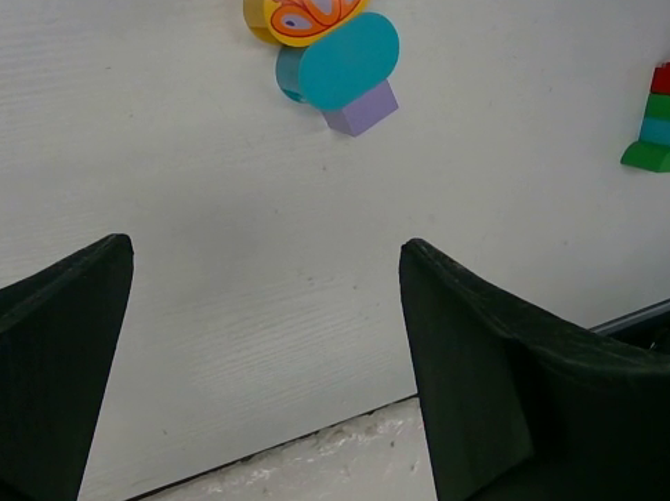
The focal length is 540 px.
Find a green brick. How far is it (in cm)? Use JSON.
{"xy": [656, 158], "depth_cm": 40.8}
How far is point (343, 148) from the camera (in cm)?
32.9
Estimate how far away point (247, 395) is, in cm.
35.2
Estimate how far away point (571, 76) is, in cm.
38.4
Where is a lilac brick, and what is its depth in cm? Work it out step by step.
Pixel: (377, 102)
Edges: (332, 127), (394, 96)
Size in pixels = √((394 − 332)² + (127 − 96)²) = 69 px
Real size ≈ 3.8 cm
Depth = focal length × real size / size in pixels = 540 × 3.8 / 69 = 29.7 cm
